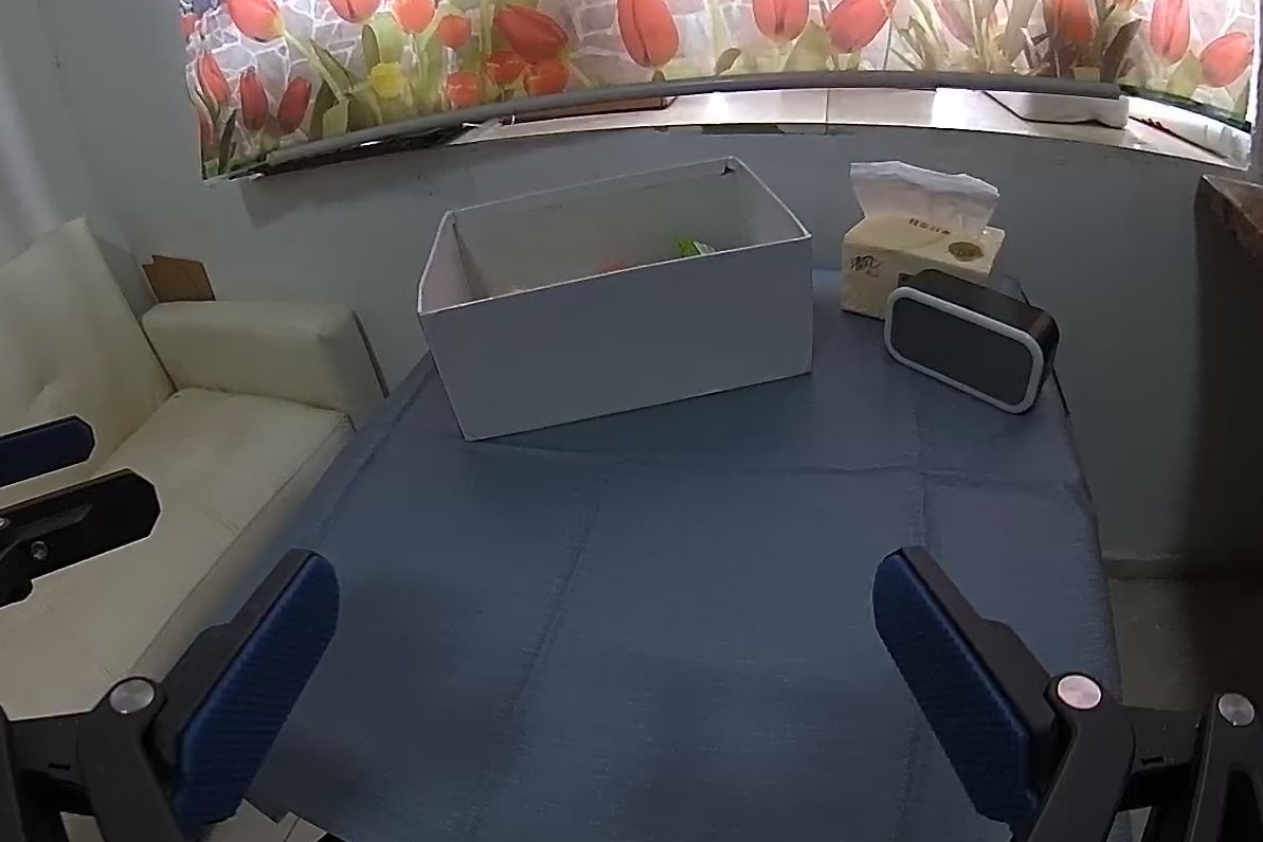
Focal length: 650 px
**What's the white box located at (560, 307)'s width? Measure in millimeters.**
Approximately 282 millimeters.

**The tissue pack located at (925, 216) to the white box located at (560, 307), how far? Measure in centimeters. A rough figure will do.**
My estimate is 32 centimeters.

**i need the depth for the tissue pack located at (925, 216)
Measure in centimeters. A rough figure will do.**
The camera is 50 centimeters from the tissue pack located at (925, 216).

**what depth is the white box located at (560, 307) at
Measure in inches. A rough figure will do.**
I'd estimate 18 inches.

